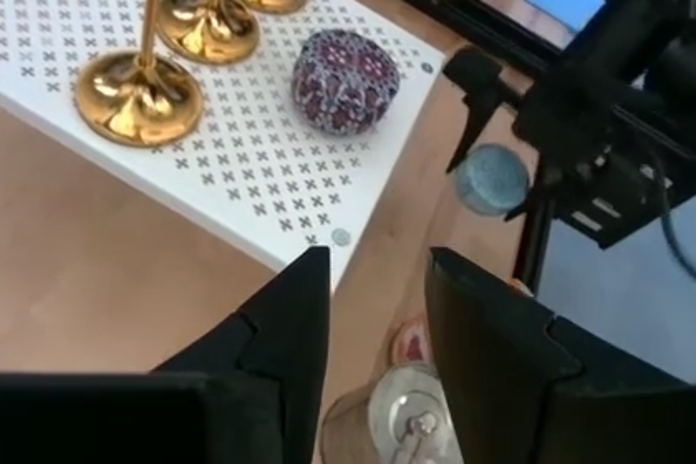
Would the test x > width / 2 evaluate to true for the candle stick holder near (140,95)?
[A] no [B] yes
A

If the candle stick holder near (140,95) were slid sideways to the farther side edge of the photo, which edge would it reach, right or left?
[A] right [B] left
A

